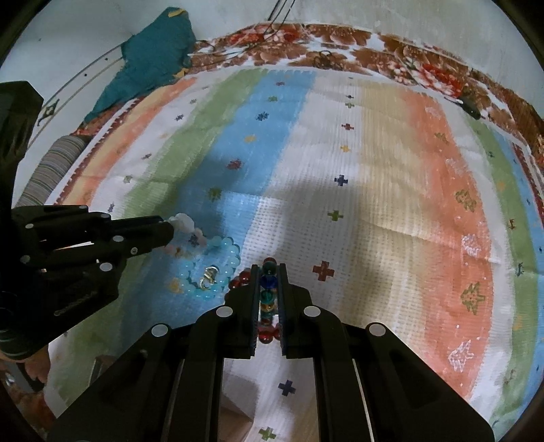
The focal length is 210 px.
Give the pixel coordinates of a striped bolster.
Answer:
[51, 170]

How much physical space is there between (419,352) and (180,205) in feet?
1.055

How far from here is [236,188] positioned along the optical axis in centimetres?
25.1

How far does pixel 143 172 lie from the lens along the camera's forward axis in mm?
299

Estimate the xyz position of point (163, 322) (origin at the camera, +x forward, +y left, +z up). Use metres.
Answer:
(0.184, 0.115, -0.107)

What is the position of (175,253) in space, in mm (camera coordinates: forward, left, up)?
(222, 111, -35)

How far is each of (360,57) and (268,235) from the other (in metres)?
0.579

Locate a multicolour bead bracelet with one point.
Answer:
(269, 282)

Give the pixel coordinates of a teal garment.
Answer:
(150,58)

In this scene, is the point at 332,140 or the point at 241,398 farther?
the point at 332,140

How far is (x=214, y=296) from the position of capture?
0.192 meters

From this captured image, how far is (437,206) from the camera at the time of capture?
0.651 feet

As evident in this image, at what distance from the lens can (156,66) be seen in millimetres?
514

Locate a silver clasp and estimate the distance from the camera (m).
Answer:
[209, 277], 0.201 m

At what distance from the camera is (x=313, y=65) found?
0.428 meters

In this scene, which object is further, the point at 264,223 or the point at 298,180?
the point at 298,180

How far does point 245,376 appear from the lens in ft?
0.493

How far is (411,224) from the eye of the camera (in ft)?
0.634

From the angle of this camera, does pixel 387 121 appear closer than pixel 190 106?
Yes

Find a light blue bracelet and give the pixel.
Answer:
(223,260)

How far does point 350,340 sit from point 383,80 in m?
0.546

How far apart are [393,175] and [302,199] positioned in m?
0.126
